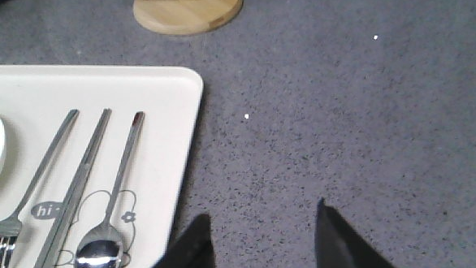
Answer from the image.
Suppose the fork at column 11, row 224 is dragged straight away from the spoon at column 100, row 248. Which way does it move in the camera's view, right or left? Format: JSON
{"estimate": "left"}
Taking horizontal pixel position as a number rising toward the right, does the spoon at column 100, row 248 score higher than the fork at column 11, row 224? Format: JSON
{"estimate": "yes"}
